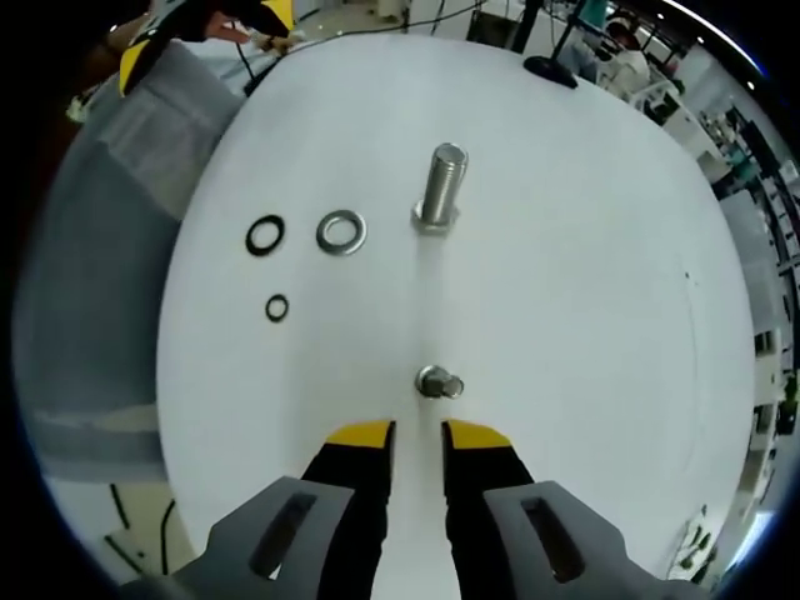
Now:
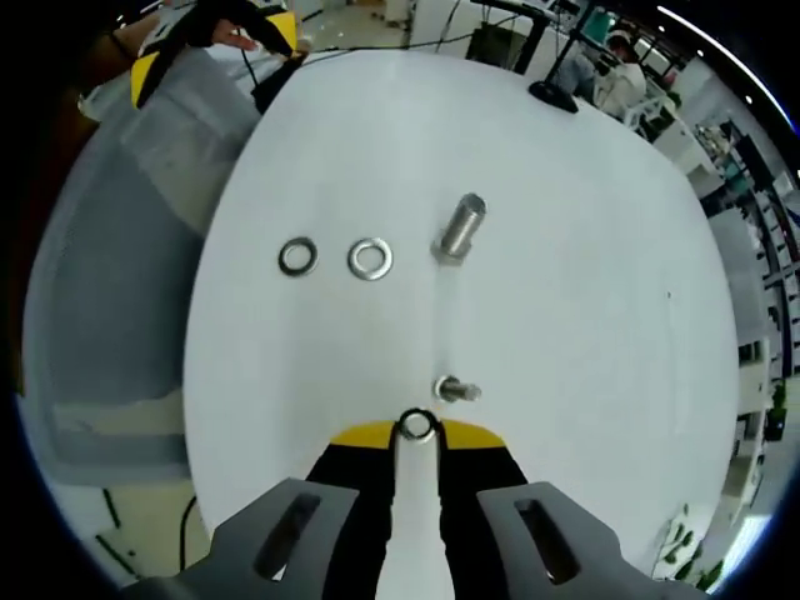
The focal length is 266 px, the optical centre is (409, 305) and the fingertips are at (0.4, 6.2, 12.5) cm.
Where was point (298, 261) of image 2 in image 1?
[266, 240]
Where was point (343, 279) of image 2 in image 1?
[313, 256]
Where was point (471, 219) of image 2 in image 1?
[450, 173]
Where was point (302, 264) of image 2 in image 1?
[270, 242]
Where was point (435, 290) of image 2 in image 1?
[416, 265]
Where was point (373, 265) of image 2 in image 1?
[345, 239]
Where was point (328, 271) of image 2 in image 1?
[297, 249]
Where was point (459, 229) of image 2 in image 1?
[439, 190]
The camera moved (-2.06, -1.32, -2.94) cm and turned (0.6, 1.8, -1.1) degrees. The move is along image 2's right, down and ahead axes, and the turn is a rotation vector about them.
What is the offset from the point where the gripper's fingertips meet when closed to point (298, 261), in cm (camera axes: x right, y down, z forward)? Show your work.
Same point in image 1: (266, 240)
Lens distortion: too large to triangulate
Estimated depth ≈ 19.9 cm
Right of the camera ≈ -9.0 cm
Down from the camera ≈ -3.5 cm
Offset = (right, down, depth) - fingertips = (-9.0, -3.5, 19.9) - (0.4, 6.2, 12.5) = (-9.4, -9.7, 7.4) cm
Between the fingers? no
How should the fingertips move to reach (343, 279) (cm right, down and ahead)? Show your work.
Same point in image 1: (313, 256)
Lens distortion: too large to triangulate
Estimated depth ≈ 20.0 cm
Right of the camera = (x - centre x) × depth / focal length = (343 - 409) × 20.0 / 266 = -5.0 cm
Down from the camera = (y - centre y) × depth / focal length = (279 - 305) × 20.0 / 266 = -2.0 cm
Offset = (right, down, depth) - fingertips = (-5.0, -2.0, 20.0) - (0.4, 6.2, 12.5) = (-5.4, -8.2, 7.5) cm
Between the fingers? no
